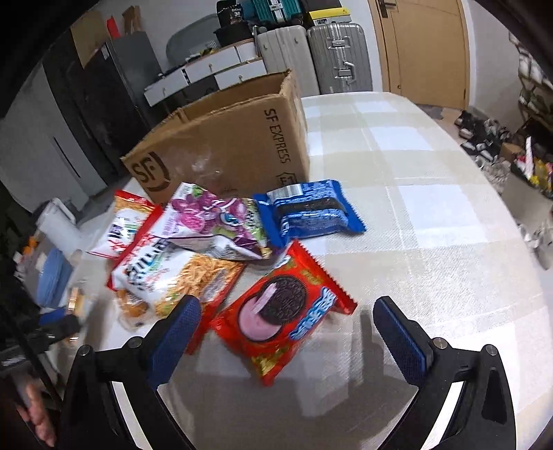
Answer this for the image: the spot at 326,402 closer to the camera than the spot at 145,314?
yes

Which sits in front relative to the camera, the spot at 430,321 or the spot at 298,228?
spot at 430,321

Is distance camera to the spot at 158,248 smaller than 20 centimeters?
yes

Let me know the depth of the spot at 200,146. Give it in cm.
18.2

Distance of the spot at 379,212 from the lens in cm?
18.3

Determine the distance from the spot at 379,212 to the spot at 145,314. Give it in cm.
24.3

